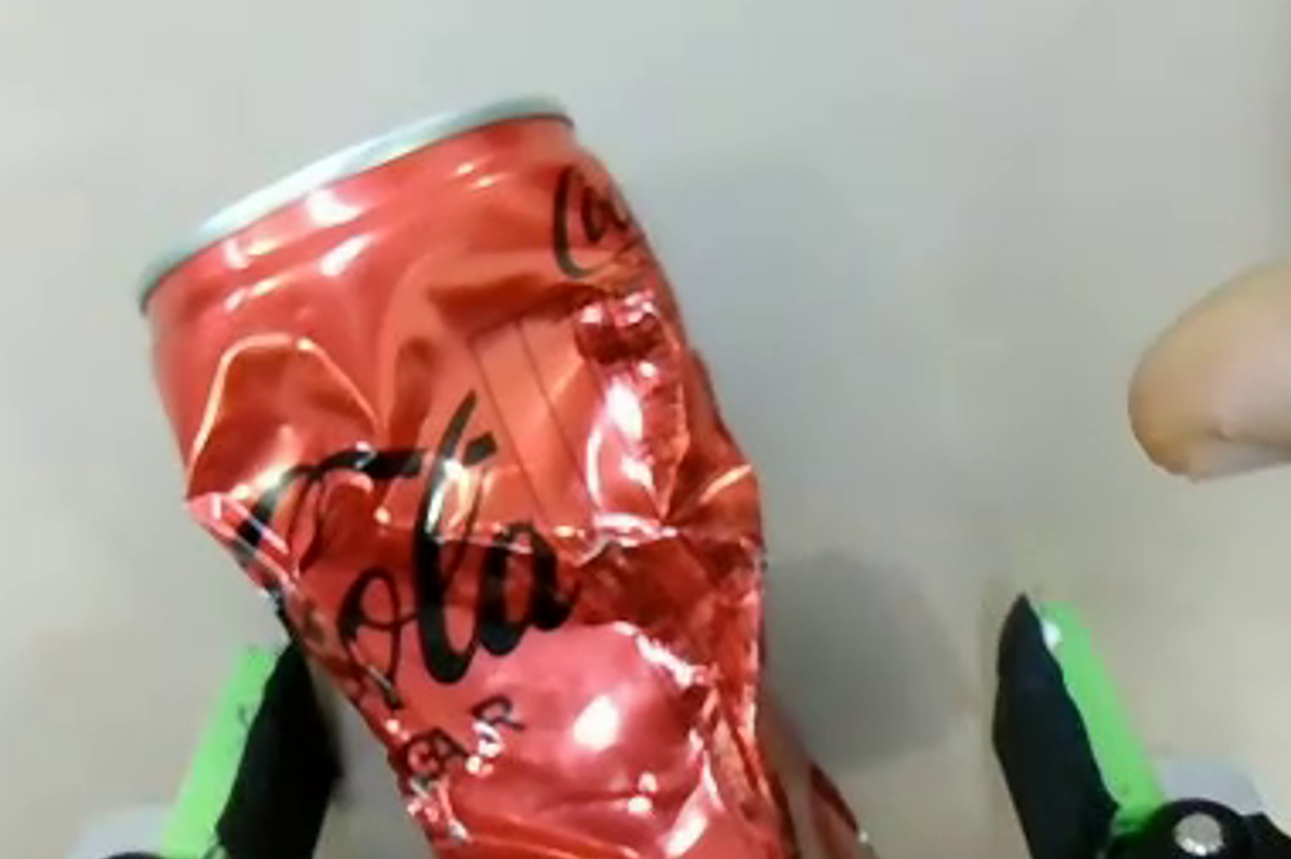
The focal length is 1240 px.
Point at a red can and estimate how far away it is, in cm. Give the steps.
Pixel: (436, 388)
Opposite edges: (374, 730), (761, 557)
Size in pixels = √((761 − 374)² + (730 − 557)²) = 424 px
Actual size ≈ 3.9 cm
Depth = focal length × actual size ÷ size in pixels = 1240 × 3.9 ÷ 424 = 11.4 cm
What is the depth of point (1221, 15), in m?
0.16
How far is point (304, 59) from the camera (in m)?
0.16
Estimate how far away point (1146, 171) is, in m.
0.16
